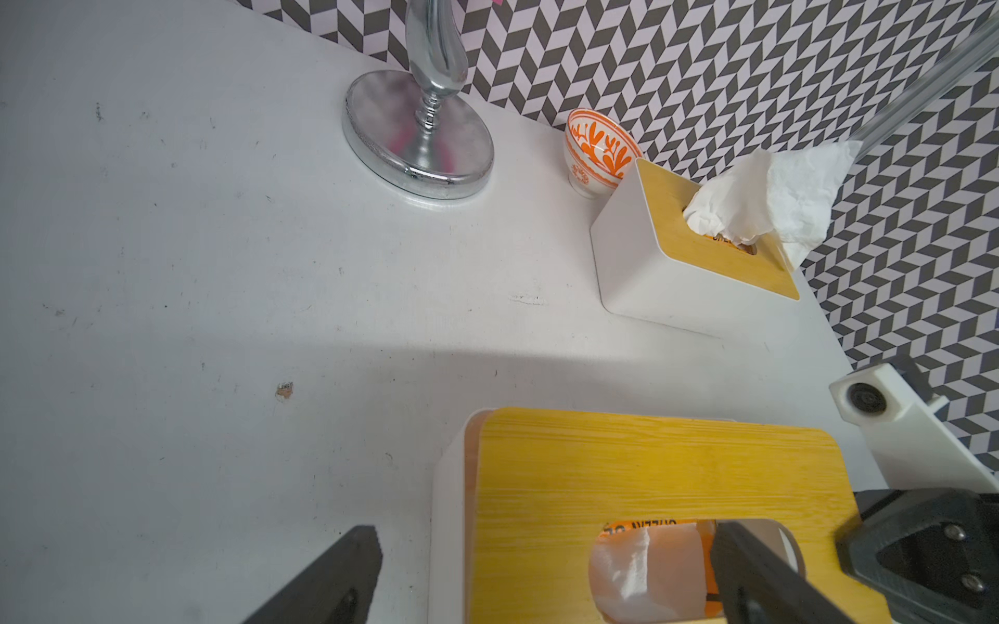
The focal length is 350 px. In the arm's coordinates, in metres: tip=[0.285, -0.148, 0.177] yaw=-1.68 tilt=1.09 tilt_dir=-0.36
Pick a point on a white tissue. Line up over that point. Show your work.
White tissue: at (775, 191)
Spot straight below the gripper: (476, 544)
Error right in the picture ≈ 0.237 m
Error up in the picture ≈ 0.260 m
Picture right, in the arm's axes = (cos(yaw), sin(yaw)) = (cos(-1.68), sin(-1.68)) = (-0.109, -0.994)
Picture up, in the arm's axes = (-sin(yaw), cos(yaw)) = (0.994, -0.109)
Move = error right · picture right + error up · picture up = 0.237 · (-0.109, -0.994) + 0.260 · (0.994, -0.109) = (0.233, -0.264) m
New position = tip + move = (0.285, -0.148) + (0.233, -0.264) = (0.518, -0.412) m
Length of the move = √(0.233² + (-0.264)²) = 0.352 m
Already lined up (within 0.02 m)? 0.352 ≥ 0.02, so no
